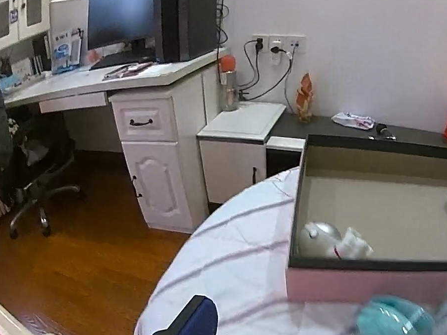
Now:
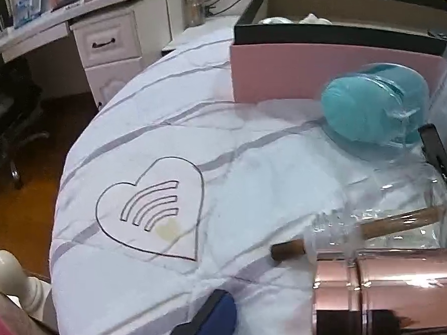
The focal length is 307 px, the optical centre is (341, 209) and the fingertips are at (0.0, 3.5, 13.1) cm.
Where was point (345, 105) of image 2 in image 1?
[373, 334]
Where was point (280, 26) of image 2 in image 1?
[326, 259]
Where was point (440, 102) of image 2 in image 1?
[441, 330]
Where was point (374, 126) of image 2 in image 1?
out of view
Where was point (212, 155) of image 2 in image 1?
out of view
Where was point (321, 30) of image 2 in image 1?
[359, 264]
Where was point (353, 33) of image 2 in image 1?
[384, 265]
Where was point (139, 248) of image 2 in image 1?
out of view
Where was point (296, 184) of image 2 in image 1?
out of view
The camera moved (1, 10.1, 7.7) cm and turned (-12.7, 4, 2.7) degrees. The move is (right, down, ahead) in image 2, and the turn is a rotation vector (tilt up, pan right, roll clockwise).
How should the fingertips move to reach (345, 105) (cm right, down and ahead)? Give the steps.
Same point in image 1: (373, 334)
Lens distortion: too large to triangulate
Depth ≈ 16.3 cm
Right of the camera ≈ 0.2 cm
Down from the camera ≈ -5.7 cm
Offset = (right, down, depth) - fingertips = (0.2, -5.7, 16.3) - (0.0, 3.5, 13.1) = (0.2, -9.2, 3.2) cm
Would closing now pinch that exact spot? no
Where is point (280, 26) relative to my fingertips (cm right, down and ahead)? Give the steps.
Same point in image 1: (326, 259)
Lens distortion: too large to triangulate
Depth ≈ 16.5 cm
Right of the camera ≈ -3.8 cm
Down from the camera ≈ -11.4 cm
Offset = (right, down, depth) - fingertips = (-3.8, -11.4, 16.5) - (0.0, 3.5, 13.1) = (-3.8, -14.9, 3.4) cm
Would closing now pinch that exact spot? no
